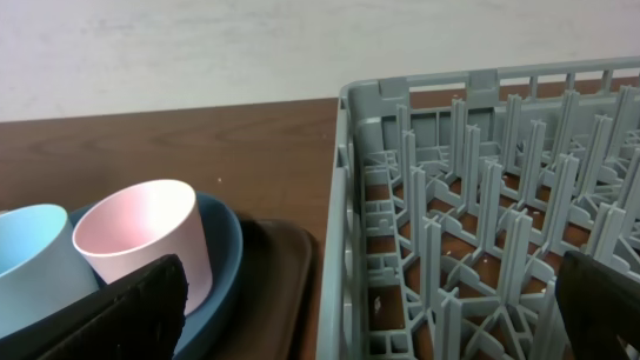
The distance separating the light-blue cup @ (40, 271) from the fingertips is 240 millimetres.
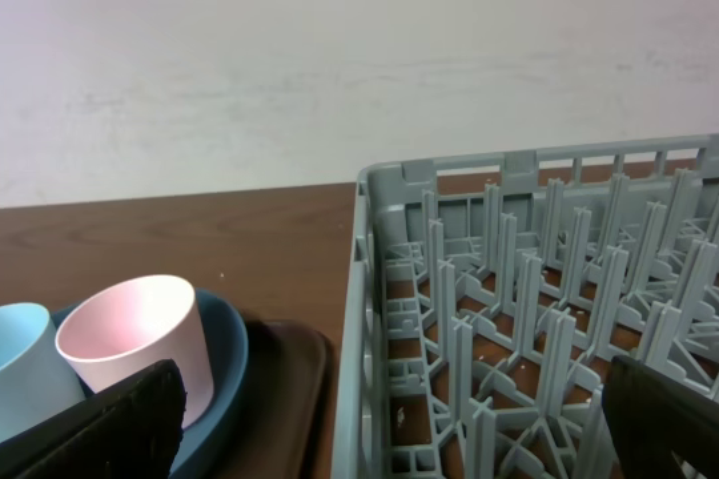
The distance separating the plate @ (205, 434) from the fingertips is 178 millimetres.
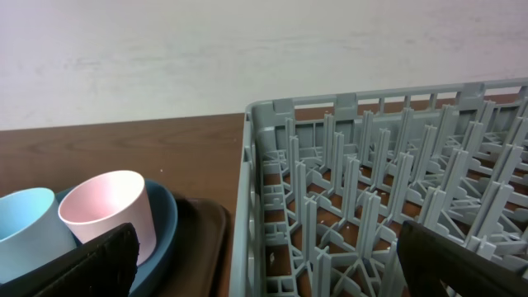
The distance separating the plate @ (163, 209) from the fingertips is 248 millimetres.
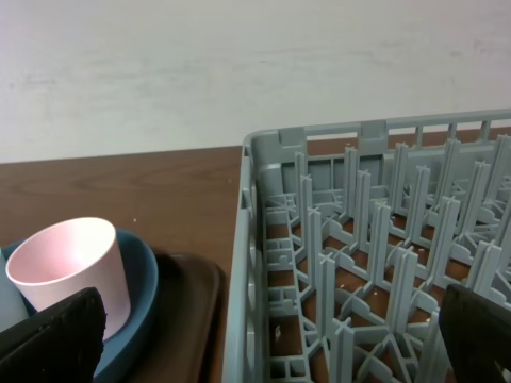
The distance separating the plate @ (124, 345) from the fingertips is 179 millimetres.
